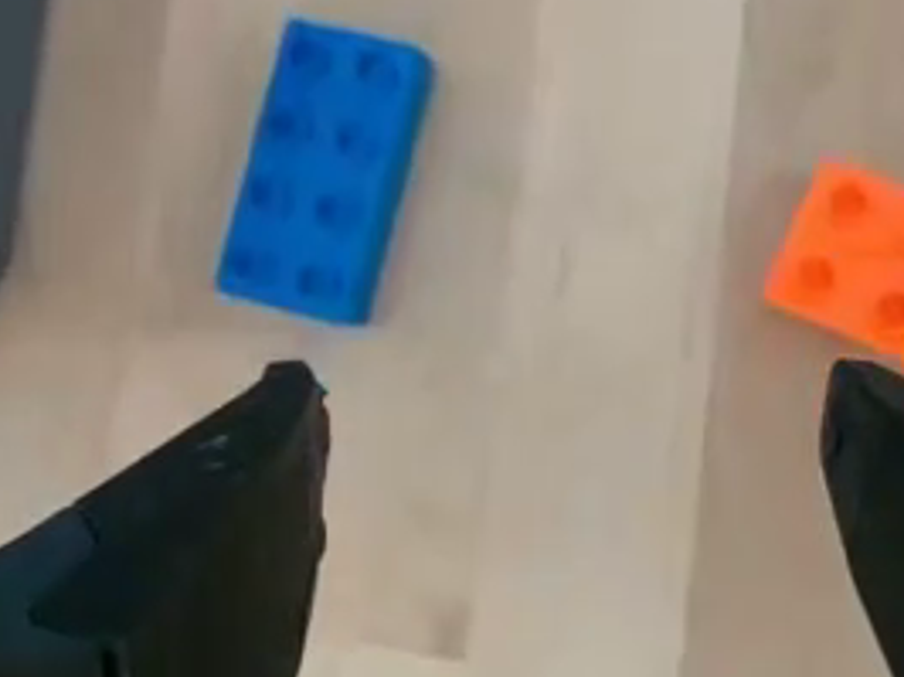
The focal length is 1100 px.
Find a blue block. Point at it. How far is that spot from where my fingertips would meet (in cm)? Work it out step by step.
Where the fingertips would meet: pixel (577, 435), depth ≈ 11.0 cm
Blue block: pixel (324, 168), depth ≈ 24.0 cm
Ahead = object depth - fingertip depth = 24.0 - 11.0 = 13.0 cm
Right of the fingertips ≈ -4.3 cm
Down from the fingertips ≈ -3.5 cm
Distance = sqrt(ahead^2 + right^2 + down^2) = sqrt(13.0^2 + (-4.3)^2 + (-3.5)^2) = 14.1 cm
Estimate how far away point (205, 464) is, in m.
0.082
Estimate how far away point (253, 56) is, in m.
0.267
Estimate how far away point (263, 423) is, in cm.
9.1
